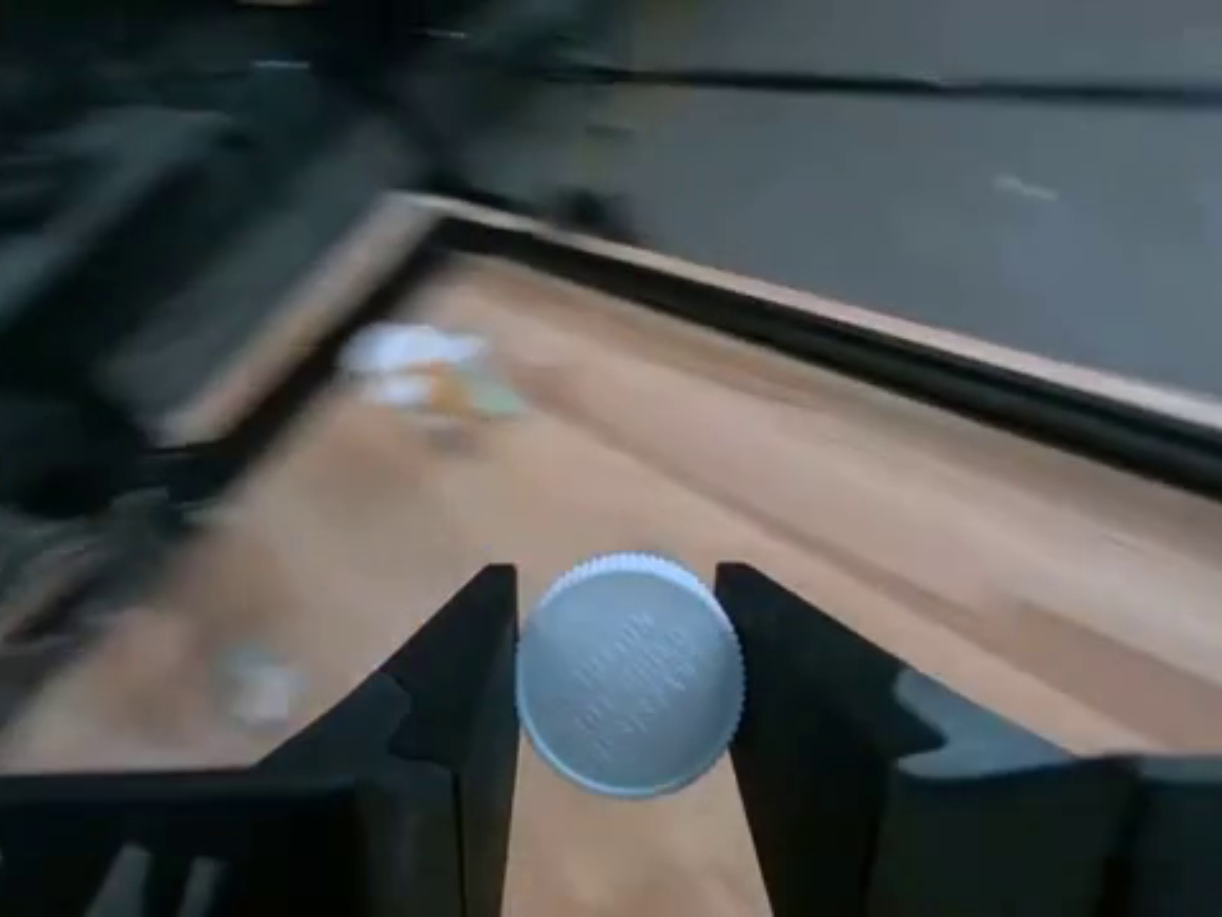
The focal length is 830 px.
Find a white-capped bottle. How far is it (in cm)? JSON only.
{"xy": [632, 681], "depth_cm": 8.6}
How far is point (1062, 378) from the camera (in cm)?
37.3
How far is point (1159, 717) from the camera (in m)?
0.280
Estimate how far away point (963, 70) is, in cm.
190.0
